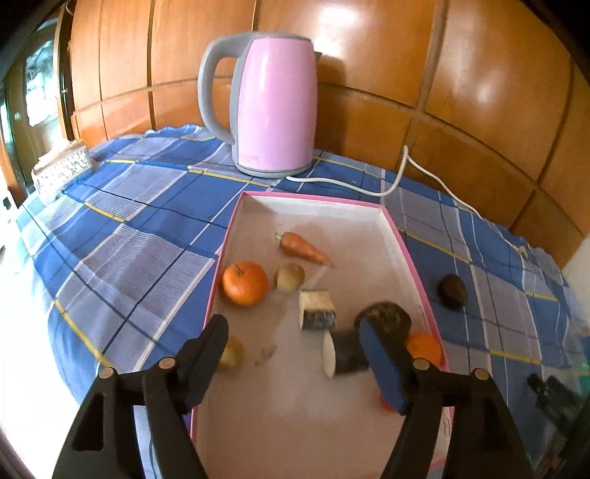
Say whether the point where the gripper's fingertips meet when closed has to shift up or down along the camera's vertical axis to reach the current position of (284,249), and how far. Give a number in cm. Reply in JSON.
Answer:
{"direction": "up", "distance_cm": 4.2}

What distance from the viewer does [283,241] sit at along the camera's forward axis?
0.228 m

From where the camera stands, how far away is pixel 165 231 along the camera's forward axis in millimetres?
248

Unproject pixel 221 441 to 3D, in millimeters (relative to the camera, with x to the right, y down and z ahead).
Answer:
(-50, 128, 112)

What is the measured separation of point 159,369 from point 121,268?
0.203 meters

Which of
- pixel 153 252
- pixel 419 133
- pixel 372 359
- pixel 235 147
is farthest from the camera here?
pixel 419 133

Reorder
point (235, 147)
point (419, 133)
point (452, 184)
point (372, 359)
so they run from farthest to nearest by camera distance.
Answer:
1. point (452, 184)
2. point (419, 133)
3. point (235, 147)
4. point (372, 359)

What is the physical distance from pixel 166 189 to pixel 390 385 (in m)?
0.378

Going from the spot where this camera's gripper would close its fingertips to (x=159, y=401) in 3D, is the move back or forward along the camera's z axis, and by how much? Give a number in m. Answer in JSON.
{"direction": "back", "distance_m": 0.081}

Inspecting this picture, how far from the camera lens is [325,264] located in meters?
0.233

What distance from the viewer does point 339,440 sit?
12.0 cm

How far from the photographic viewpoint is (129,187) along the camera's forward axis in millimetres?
320

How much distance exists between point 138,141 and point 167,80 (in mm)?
207

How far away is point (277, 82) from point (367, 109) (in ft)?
0.761

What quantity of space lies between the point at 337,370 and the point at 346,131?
1.523ft

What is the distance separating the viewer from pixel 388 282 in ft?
0.738

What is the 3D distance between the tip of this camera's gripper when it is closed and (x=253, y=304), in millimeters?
58

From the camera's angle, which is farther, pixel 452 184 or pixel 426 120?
pixel 452 184

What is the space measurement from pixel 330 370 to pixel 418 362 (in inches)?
3.50

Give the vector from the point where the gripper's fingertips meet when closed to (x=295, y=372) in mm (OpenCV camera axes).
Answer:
(2, 53, 26)

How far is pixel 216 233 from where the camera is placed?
0.254m

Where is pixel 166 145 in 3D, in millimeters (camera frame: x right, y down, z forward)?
(-313, -276, 451)

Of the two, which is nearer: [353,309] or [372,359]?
[372,359]

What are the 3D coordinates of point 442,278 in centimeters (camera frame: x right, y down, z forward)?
(19.7, 2.8, 25.1)

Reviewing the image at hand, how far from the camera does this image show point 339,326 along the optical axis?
187mm

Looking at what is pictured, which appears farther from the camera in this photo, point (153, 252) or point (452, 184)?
point (452, 184)

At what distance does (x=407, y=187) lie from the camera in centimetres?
40.0
